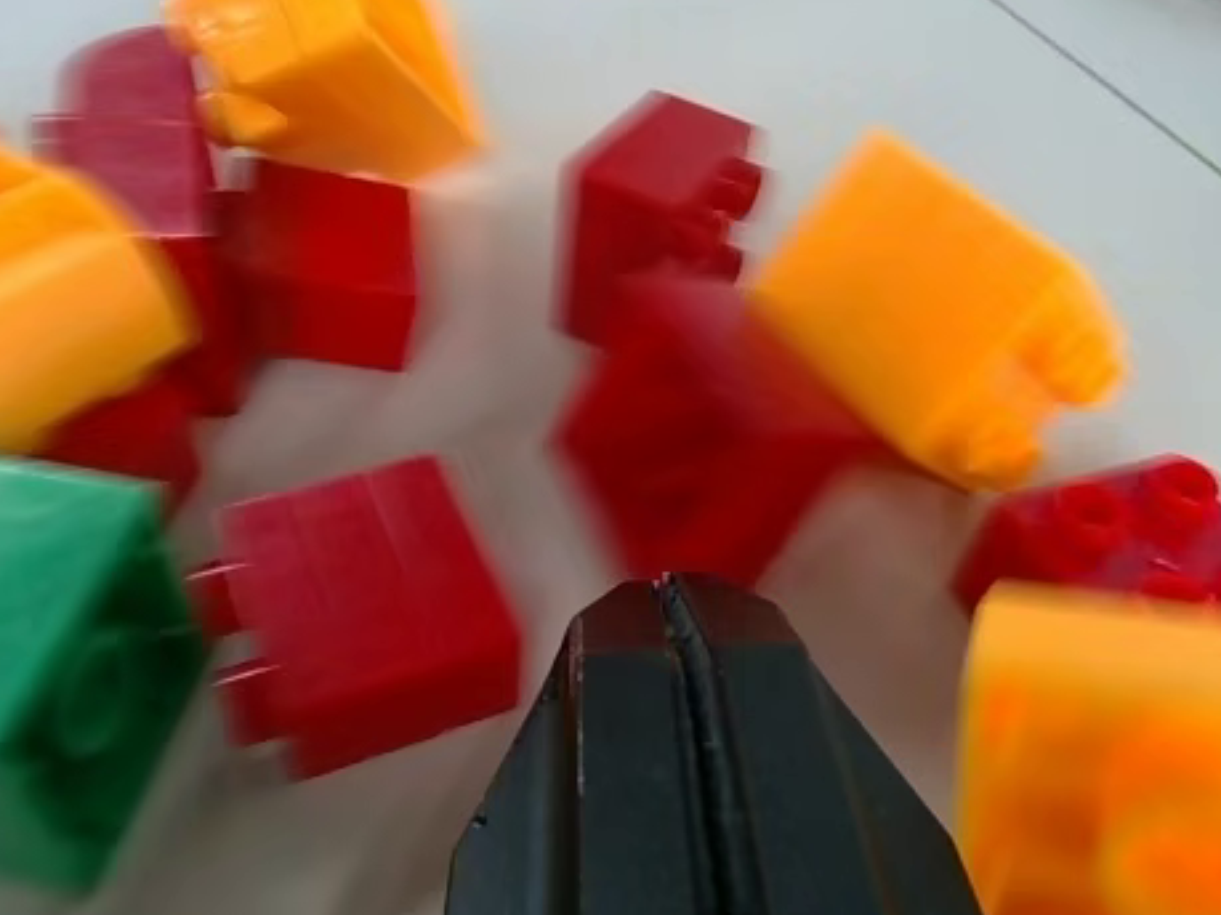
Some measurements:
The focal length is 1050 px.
Jaw opening for the red brick at [368, 607]?
-> 1.1 inches
